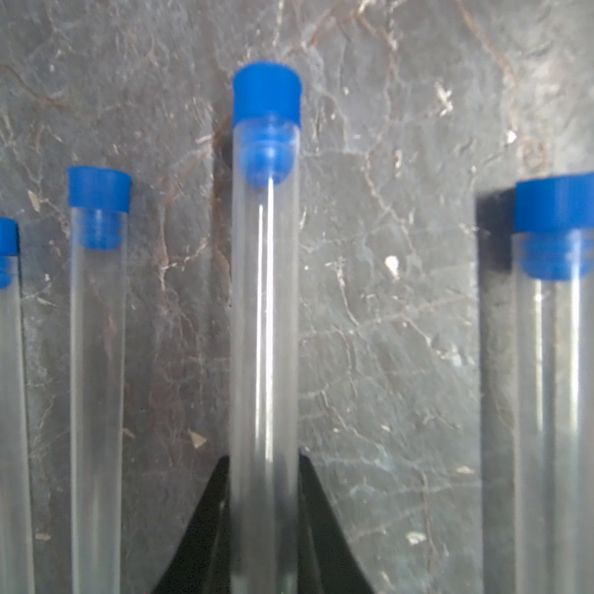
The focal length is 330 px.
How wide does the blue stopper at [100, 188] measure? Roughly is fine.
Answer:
1 cm
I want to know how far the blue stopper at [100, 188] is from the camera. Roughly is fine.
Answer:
9 cm
